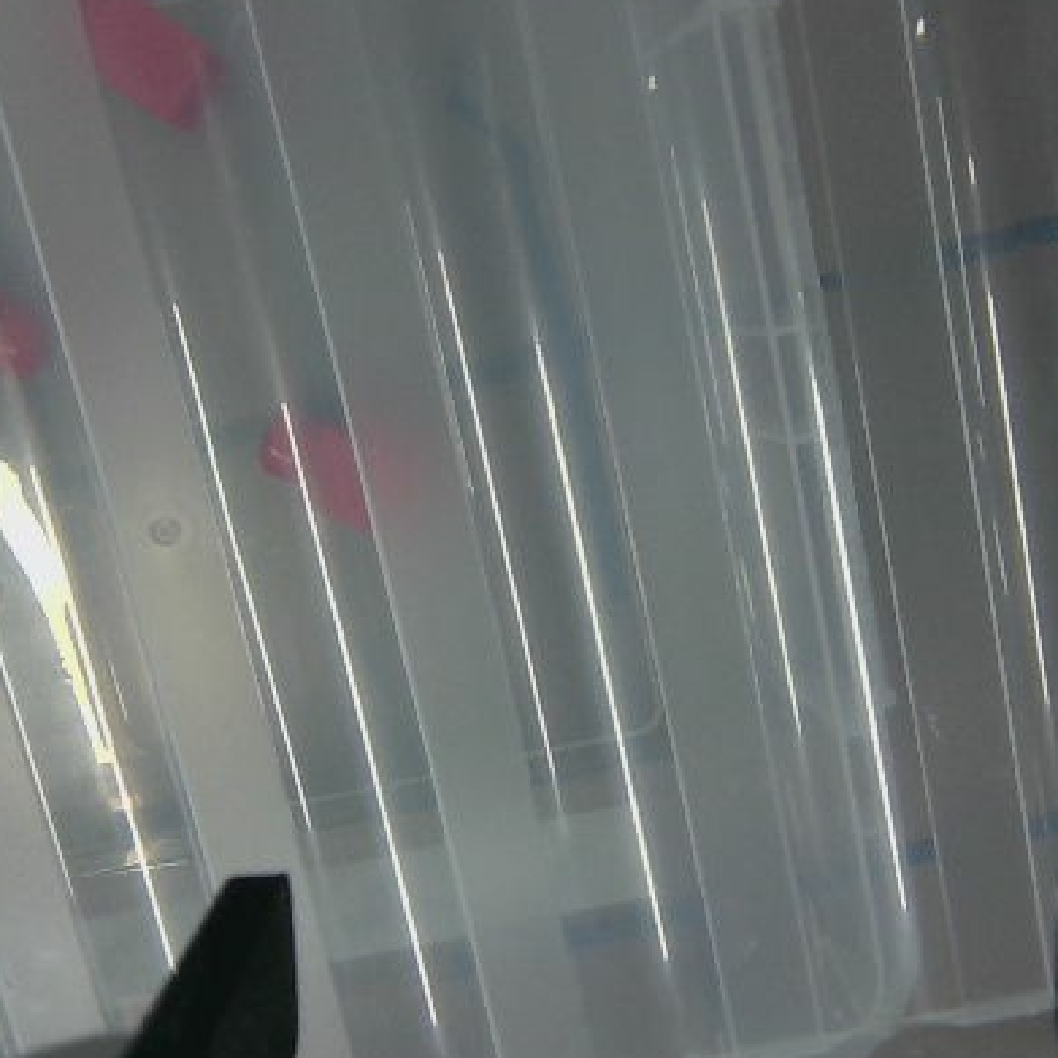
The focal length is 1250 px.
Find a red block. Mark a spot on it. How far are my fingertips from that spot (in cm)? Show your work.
Where the fingertips would meet: at (671, 905), depth ≈ 16.0 cm
Red block: at (123, 36), depth ≈ 44.6 cm
Ahead = object depth − fingertip depth = 44.6 − 16.0 = 28.6 cm
Right of the fingertips ≈ -17.6 cm
Down from the fingertips ≈ -20.3 cm
Total distance = √(ahead² + right² + down²) = √(28.6² + (-17.6)² + (-20.3)²) = 39.2 cm
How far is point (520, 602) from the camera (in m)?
0.49
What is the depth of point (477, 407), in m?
0.47
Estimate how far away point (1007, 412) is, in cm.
49.1
